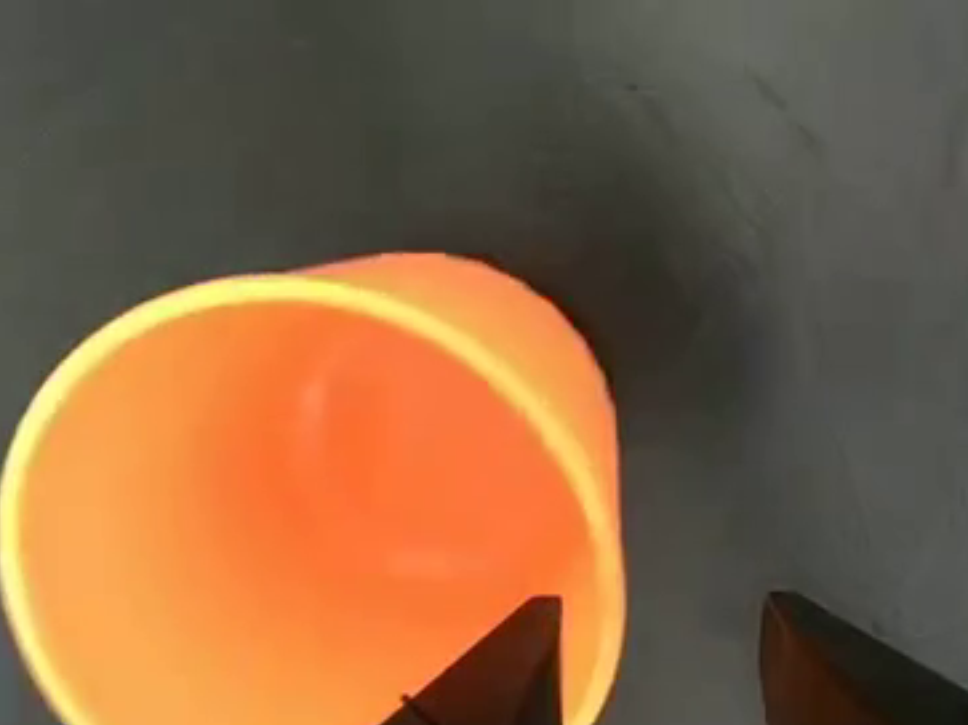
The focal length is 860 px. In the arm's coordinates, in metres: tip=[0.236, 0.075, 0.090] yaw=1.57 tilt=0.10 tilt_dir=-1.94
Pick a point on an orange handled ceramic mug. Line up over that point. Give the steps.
Orange handled ceramic mug: pixel (310, 478)
Spot straight below the gripper: (661, 434)
Gap right in the image ≈ -0.077 m
Gap up in the image ≈ -0.008 m
Image right, in the arm's axes = (cos(yaw), sin(yaw)) = (cos(1.57), sin(1.57)) = (0.001, 1.000)
Image up, in the arm's axes = (-sin(yaw), cos(yaw)) = (-1.000, 0.001)
Move = gap right · image right + gap up · image up = -0.077 · (0.001, 1.000) + (-0.008) · (-1.000, 0.001) = (0.008, -0.077) m
Target = tip + move = (0.236, 0.075) + (0.008, -0.077) = (0.244, -0.002) m
Length of the move = √(0.008² + (-0.077)²) = 0.077 m
Lined up before moving (within 0.02 m)? 0.077 ≥ 0.02, so no
